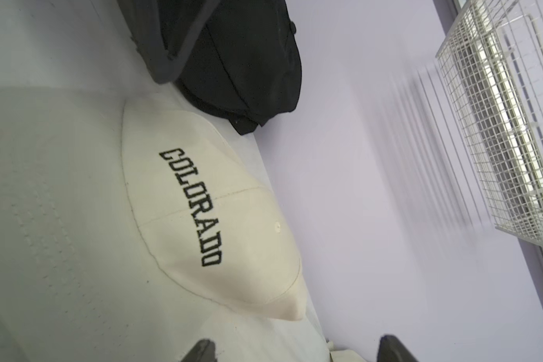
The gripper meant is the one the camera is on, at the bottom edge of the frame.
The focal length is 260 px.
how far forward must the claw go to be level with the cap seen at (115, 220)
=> about 8.9 centimeters
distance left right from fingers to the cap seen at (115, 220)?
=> left: 12.2 centimeters
